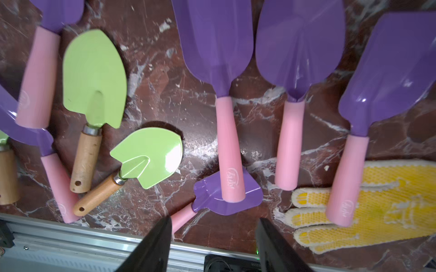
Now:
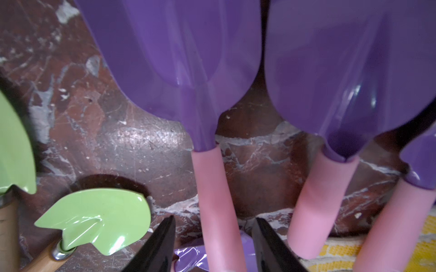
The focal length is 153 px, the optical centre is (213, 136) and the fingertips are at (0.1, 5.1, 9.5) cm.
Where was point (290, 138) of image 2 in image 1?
[273, 101]
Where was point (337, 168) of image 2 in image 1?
[293, 106]
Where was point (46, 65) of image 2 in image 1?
[146, 51]
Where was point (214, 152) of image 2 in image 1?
[228, 98]
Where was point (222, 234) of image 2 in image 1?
[229, 151]
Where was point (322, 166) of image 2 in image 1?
[286, 106]
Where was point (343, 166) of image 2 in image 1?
[296, 105]
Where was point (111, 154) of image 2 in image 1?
[166, 106]
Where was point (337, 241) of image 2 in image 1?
[313, 190]
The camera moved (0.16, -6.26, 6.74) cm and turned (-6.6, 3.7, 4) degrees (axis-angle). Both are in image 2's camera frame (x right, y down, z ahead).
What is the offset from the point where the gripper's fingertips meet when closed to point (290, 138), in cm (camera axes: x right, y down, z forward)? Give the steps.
Same point in image 1: (273, 101)
Lens distortion: small
Without the rotation = (273, 101) rotated by (6.6, -3.7, -4) degrees = (261, 79)
Disparity in y = 79 - 138 = -59 px
Pixels from centre = 79 - 136 = -57 px
Depth = (focal length · move down - pixels from centre · move ahead) / disparity = (153 · (-6.26) - (-57) · 6.74) / (-59) = (-957.78 - (-384.18)) / (-59) = -573.6 / (-59) = 9.7 cm
Right of the camera = (x - centre x) · depth / focal length = (290 - 213) · 9.7 / 153 = 4.9 cm
Down from the camera = (y - centre y) · depth / focal length = (138 - 136) · 9.7 / 153 = 0.1 cm
From the fingertips = (right, down, depth) - fingertips = (4.9, 0.1, 9.7) - (0.1, 5.1, 9.5) = (4.8, -5.0, 0.2) cm
If I closed now, would that point be between the fingertips? no
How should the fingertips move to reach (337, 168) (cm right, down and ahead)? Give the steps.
Same point in image 1: (293, 106)
Lens distortion: small
Without the rotation = (293, 106) rotated by (6.6, -3.7, -4) degrees = (280, 83)
Disparity in y = 83 - 168 = -85 px
Pixels from centre = 83 - 136 = -53 px
Depth = (focal length · move down - pixels from centre · move ahead) / disparity = (153 · (-6.26) - (-53) · 6.74) / (-85) = (-957.78 - (-357.22)) / (-85) = -600.56 / (-85) = 7.1 cm
Right of the camera = (x - centre x) · depth / focal length = (337 - 213) · 7.1 / 153 = 5.8 cm
Down from the camera = (y - centre y) · depth / focal length = (168 - 136) · 7.1 / 153 = 1.5 cm
From the fingertips = (right, down, depth) - fingertips = (5.8, 1.5, 7.1) - (0.1, 5.1, 9.5) = (5.7, -3.6, -2.4) cm
If I closed now, would that point be between the fingertips? no
